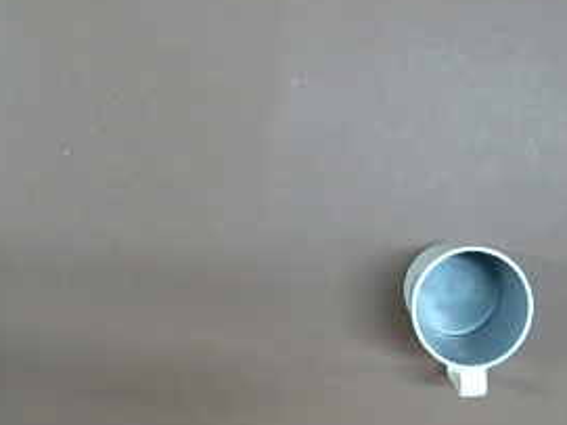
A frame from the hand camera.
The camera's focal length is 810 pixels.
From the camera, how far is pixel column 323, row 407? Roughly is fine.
64 cm.
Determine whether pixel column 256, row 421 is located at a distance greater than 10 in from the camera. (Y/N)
Y.
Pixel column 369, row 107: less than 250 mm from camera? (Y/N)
N.
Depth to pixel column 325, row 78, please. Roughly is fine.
63 cm.
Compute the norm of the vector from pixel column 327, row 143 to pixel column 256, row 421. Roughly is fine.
23 cm.
